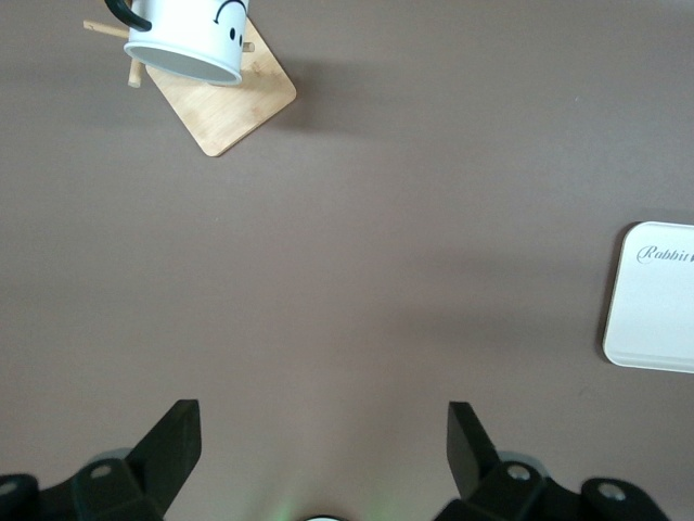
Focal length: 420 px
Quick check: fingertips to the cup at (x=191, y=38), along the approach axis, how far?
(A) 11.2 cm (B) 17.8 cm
B
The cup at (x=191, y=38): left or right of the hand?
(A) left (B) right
A
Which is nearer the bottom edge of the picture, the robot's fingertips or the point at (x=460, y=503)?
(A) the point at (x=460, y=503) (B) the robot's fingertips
A
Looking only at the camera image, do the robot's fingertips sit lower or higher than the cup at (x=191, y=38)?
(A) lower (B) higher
A
